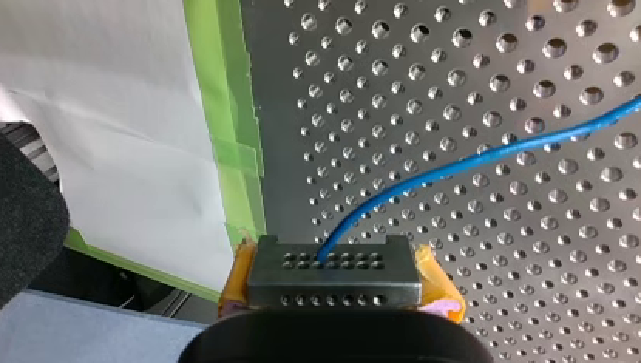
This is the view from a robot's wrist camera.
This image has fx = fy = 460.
> farther from camera: point (130, 150) than point (383, 33)? Answer yes or no.
yes
> How far away from the viewer does point (402, 124) sit (cm)? Number only.
26.4
> What is the distance between the camera and point (132, 346) (cm)? Number only.
54.1
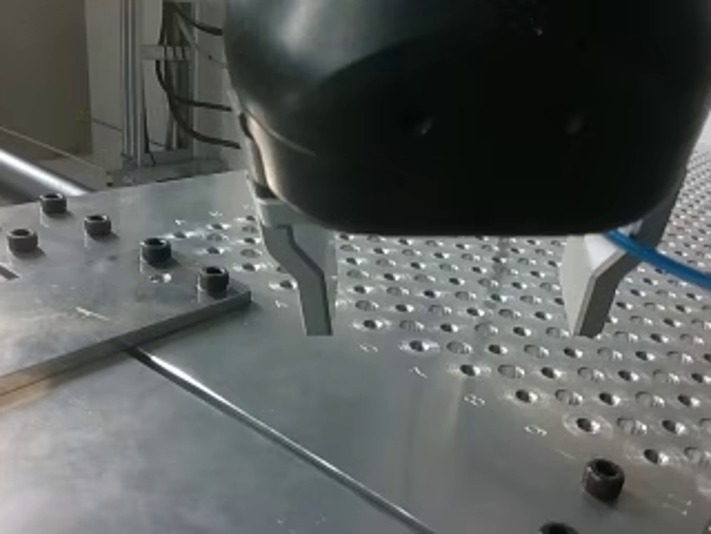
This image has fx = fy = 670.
> farther from camera: point (514, 268) than point (96, 345)? Answer yes or no.
yes
> How far away from the viewer does point (196, 78) sit (cm)? Number only.
208.7
> What is the distance between the camera and point (356, 239) (cm)? Number only.
31.1
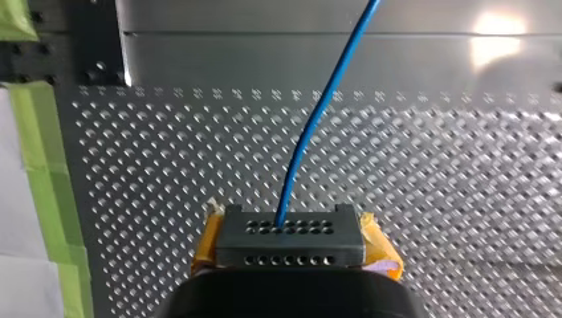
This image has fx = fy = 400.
> How far away from the viewer does point (343, 90) sit (cm)? Number only.
38.6
> What is the distance between the camera and point (406, 239) (cm)? Number only.
43.3
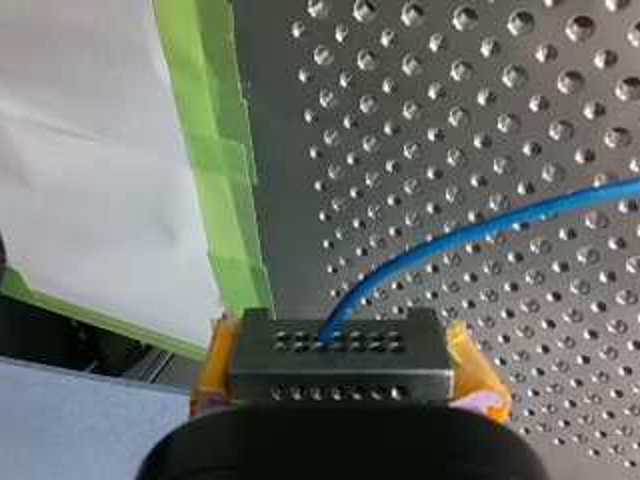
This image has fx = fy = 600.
> How far away from the viewer does point (297, 119) sit (cm)? Number only.
29.0
> What is the distance between the camera and point (425, 143) (cm)? Number only.
26.6
